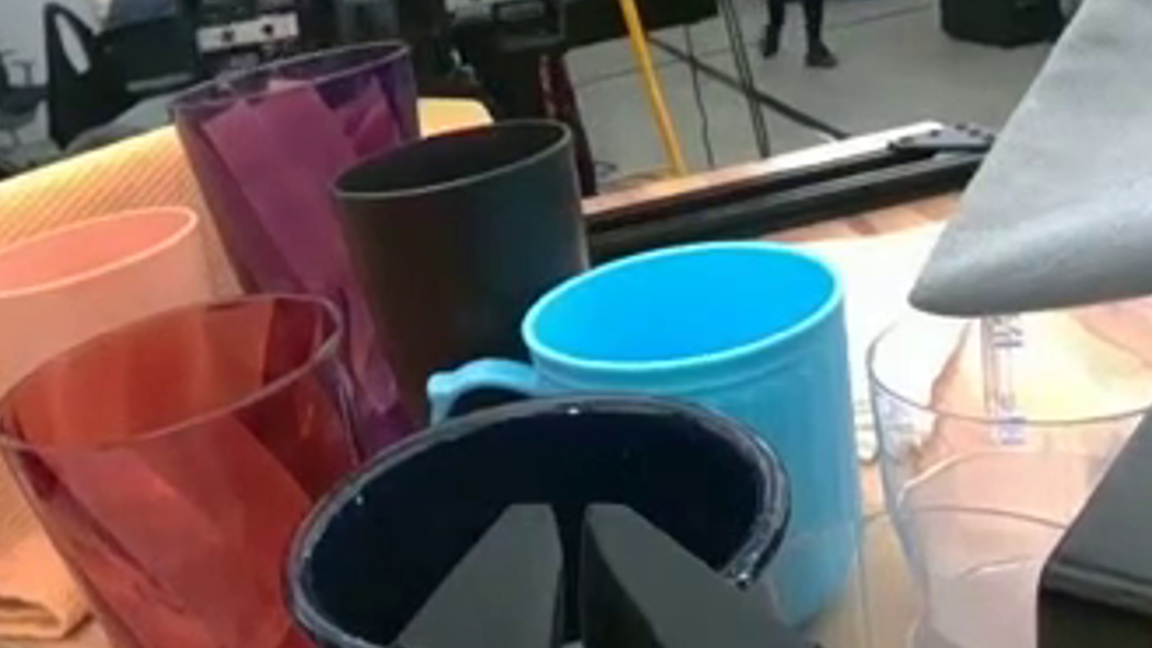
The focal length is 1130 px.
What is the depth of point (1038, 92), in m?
0.239
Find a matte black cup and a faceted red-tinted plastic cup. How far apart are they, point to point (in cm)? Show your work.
Matte black cup: pixel (463, 204), depth ≈ 32.7 cm
Faceted red-tinted plastic cup: pixel (106, 450), depth ≈ 25.2 cm
Gap across the image ≈ 10.2 cm
Depth gap = 32.7 - 25.2 = 7.5 cm
Total distance = √(gap across the image² + depth gap²) = √(10.2² + 7.5²) = 12.7 cm
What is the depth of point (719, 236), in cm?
78.7
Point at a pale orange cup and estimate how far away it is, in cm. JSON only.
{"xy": [99, 288], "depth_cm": 32.2}
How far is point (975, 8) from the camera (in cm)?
484.8
